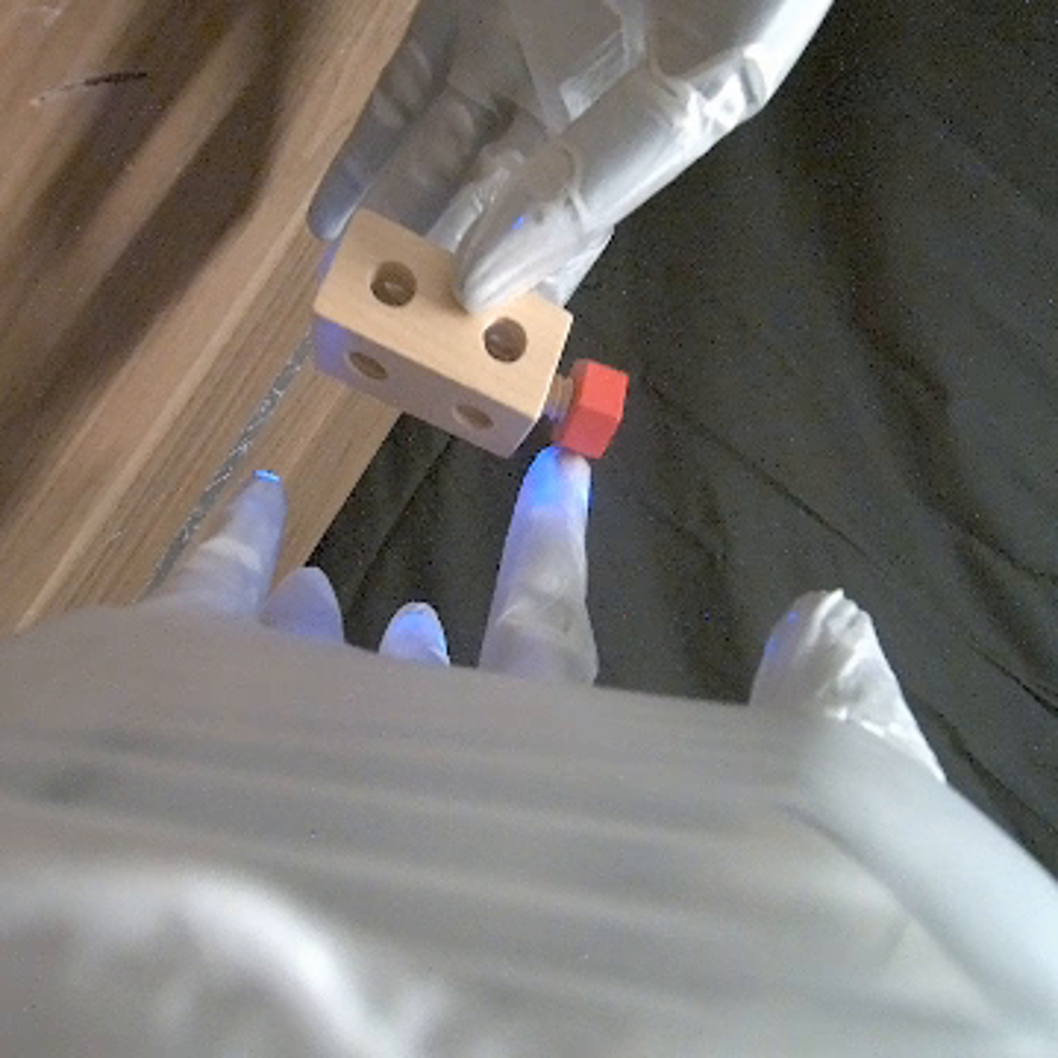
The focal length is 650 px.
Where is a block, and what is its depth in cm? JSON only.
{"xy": [436, 333], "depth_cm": 16.1}
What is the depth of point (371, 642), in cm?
62.2
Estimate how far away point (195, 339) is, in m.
0.280
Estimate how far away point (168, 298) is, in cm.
25.2
